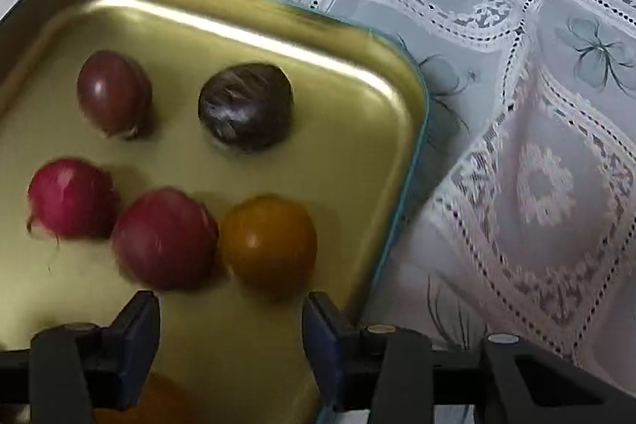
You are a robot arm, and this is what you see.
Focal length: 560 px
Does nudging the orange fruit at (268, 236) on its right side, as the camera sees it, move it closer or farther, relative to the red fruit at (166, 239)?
Closer.
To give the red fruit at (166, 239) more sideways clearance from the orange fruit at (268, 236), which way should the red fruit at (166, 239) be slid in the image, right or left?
Left.
